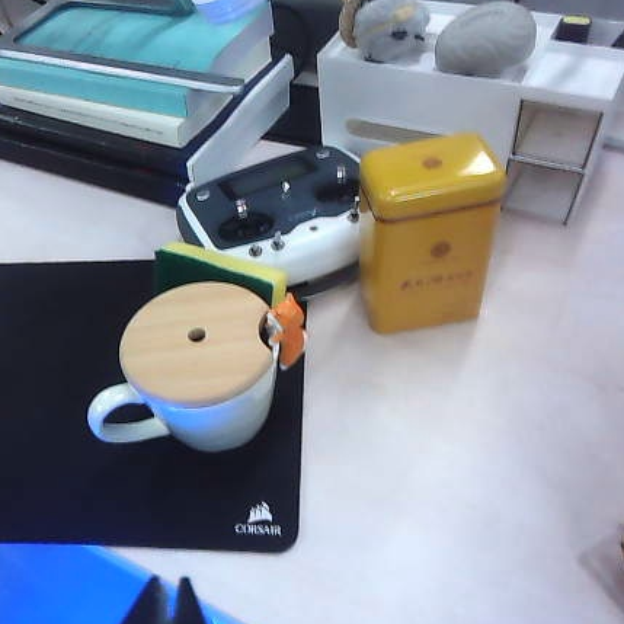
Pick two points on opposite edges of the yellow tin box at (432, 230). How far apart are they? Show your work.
True size ≈ 14.4 cm
Endpoints: (432, 137), (432, 326)
Size in pixels = 326 - 137 = 189 px
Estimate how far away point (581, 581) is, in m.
0.379
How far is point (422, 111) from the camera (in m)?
0.564
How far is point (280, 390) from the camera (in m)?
0.494
